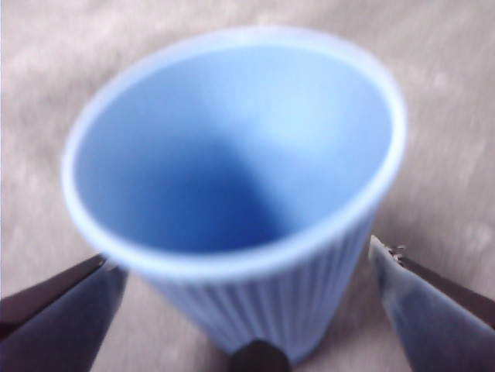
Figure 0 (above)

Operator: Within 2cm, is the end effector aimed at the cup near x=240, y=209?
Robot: Yes.
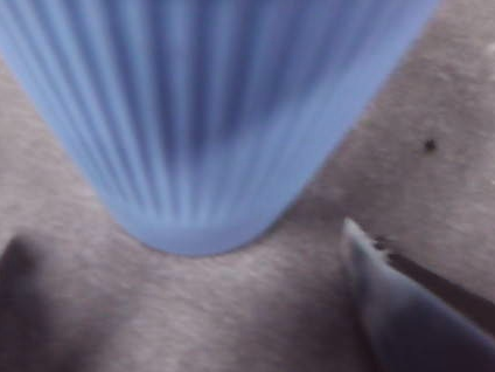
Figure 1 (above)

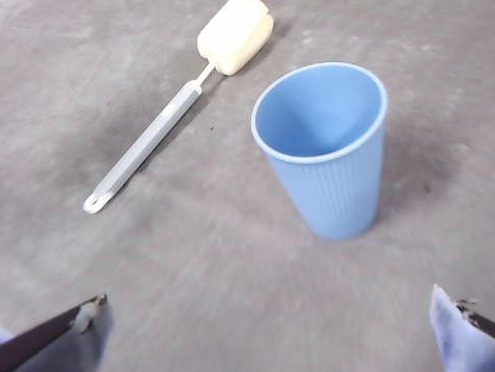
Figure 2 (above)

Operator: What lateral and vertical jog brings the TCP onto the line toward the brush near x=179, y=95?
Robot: Left by 9.6cm / up by 1.7cm.
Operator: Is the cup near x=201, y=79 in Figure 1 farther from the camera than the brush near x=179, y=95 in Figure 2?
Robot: No.
